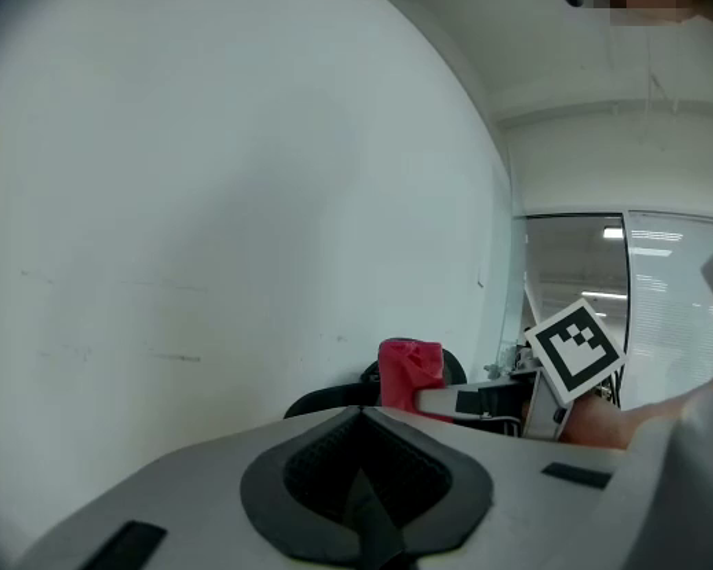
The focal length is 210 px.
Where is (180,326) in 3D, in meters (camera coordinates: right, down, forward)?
(-0.252, 0.054, 0.241)

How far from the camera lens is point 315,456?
66 millimetres

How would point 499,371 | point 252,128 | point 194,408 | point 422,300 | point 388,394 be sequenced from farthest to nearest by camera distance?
point 499,371 → point 422,300 → point 252,128 → point 194,408 → point 388,394

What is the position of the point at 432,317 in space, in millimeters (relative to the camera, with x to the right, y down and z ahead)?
(245, 105, 642)

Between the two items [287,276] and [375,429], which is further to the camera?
[287,276]

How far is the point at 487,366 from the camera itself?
0.97 m

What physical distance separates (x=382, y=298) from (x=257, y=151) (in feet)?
1.30

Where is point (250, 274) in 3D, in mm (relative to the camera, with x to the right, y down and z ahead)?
(-168, -20, 310)

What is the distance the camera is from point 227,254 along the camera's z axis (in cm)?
28.7

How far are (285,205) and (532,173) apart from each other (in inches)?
94.09

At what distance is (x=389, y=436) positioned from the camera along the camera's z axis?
75 mm

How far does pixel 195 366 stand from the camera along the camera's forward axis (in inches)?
9.81

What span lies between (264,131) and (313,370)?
0.45m

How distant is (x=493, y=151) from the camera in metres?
1.22

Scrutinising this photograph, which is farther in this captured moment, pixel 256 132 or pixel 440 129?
pixel 440 129

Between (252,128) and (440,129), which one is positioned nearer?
(252,128)

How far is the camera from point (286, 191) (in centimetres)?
34.5

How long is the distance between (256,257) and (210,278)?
0.08 meters

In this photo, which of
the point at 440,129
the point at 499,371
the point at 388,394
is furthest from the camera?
the point at 499,371

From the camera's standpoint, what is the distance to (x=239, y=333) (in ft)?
0.97

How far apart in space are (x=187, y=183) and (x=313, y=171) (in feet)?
0.73

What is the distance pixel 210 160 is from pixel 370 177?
1.101ft

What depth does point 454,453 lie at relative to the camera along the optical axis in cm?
5.5
